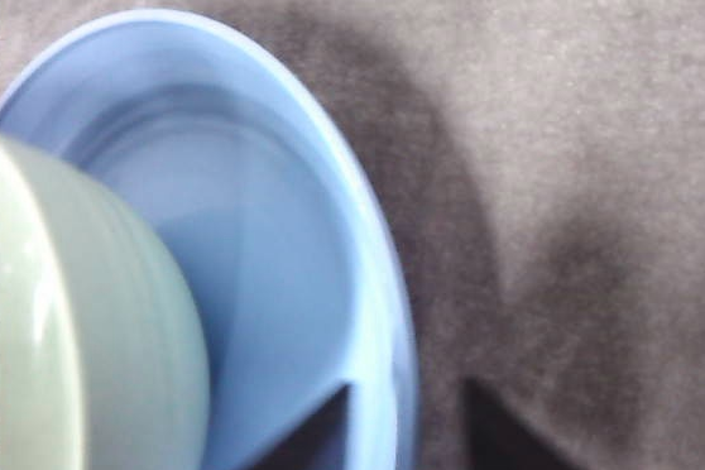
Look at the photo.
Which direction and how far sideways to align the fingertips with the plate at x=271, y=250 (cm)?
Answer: left 3.9 centimetres
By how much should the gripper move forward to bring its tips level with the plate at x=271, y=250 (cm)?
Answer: approx. 4.7 centimetres
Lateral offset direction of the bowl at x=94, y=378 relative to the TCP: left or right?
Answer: left
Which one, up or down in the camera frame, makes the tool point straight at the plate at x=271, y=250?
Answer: up
